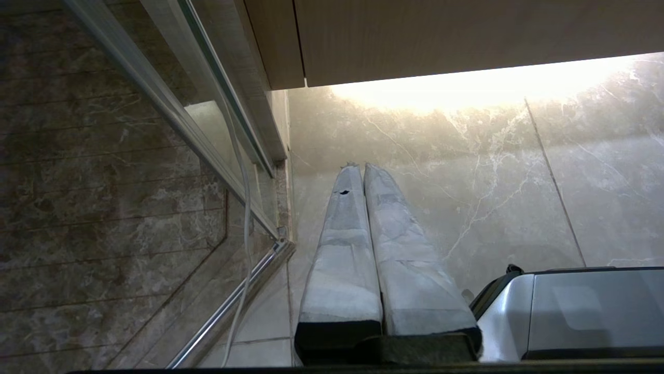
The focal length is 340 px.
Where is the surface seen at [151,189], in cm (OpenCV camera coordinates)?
(-38.1, -0.7, 70.7)

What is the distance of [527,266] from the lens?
626 millimetres

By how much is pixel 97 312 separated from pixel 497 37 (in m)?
0.836

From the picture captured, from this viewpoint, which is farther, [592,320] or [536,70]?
[536,70]

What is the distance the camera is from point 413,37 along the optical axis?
49.3 centimetres

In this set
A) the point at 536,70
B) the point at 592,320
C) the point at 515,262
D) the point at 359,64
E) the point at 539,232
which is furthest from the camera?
the point at 536,70

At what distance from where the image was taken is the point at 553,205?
0.691 m

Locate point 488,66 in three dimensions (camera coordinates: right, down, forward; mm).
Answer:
(268, -214, 561)

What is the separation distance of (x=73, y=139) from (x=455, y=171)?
858 mm

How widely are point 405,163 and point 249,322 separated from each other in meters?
0.455

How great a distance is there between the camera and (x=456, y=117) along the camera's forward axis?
0.767 metres

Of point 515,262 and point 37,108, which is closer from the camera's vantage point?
point 515,262

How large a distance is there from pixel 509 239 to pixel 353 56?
1.552 feet

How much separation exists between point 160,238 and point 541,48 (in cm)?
77.2

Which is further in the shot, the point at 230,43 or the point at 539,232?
the point at 539,232

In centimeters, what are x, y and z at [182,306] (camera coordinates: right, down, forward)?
(-27.6, 21.2, 61.9)

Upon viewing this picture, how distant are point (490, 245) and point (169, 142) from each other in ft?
2.363

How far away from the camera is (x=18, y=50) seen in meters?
0.847

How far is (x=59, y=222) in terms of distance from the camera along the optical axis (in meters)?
0.681

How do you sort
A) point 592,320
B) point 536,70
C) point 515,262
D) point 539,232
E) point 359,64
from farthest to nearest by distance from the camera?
point 536,70
point 539,232
point 515,262
point 359,64
point 592,320

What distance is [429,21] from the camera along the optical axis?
0.469 meters

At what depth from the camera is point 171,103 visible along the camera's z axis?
0.246m

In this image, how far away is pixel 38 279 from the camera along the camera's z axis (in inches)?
25.22
